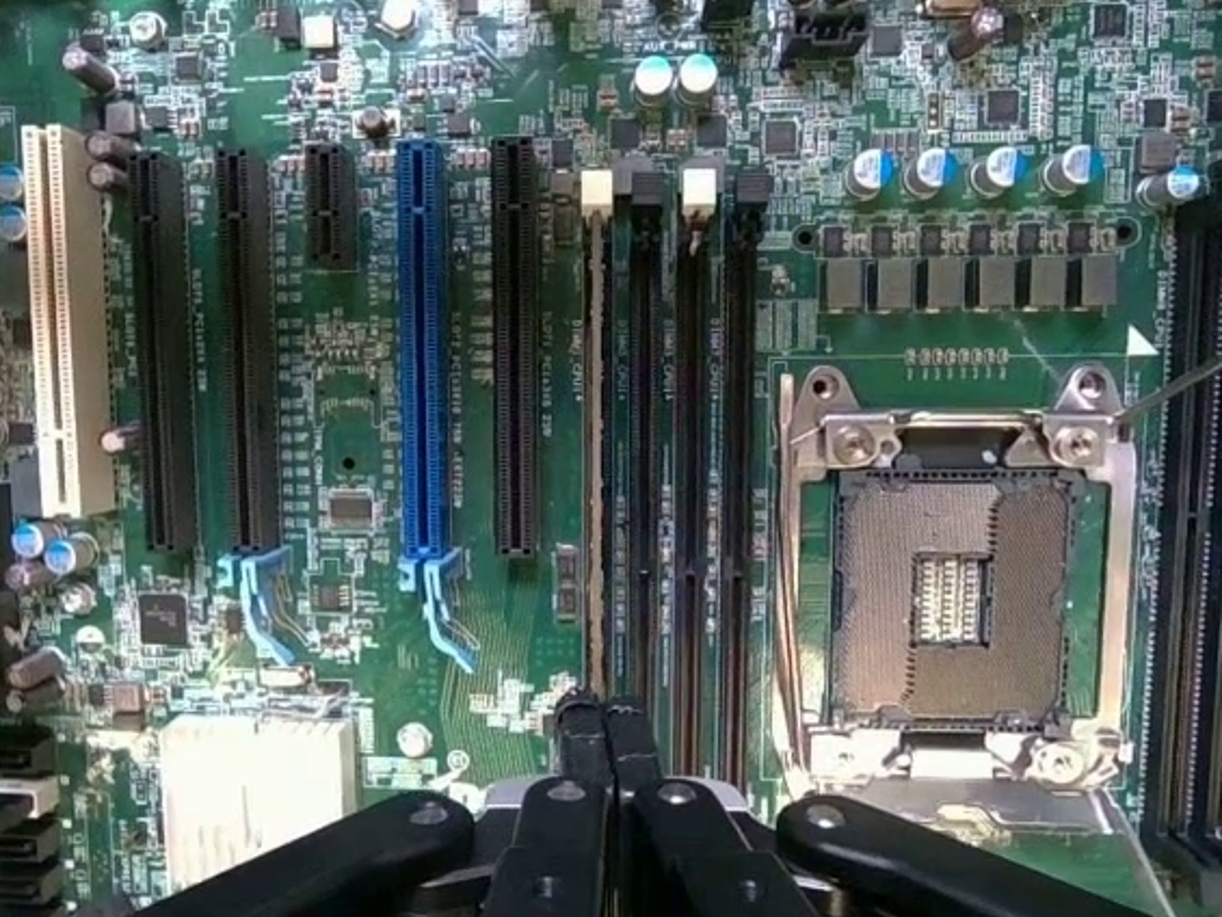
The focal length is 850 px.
- I'd like the distance from the camera to the open processor socket. Answer in cm.
- 19 cm
- Jaw opening for the open processor socket (cm)?
- 8 cm
